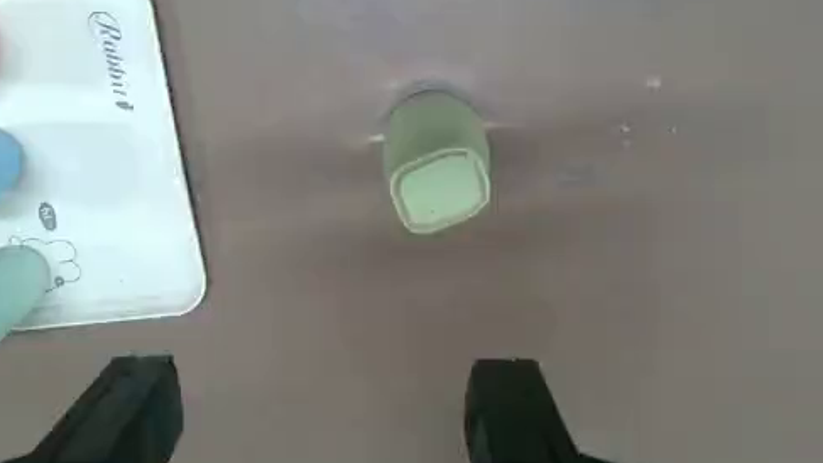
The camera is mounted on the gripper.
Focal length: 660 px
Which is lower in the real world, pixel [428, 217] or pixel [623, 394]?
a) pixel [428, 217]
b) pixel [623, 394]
b
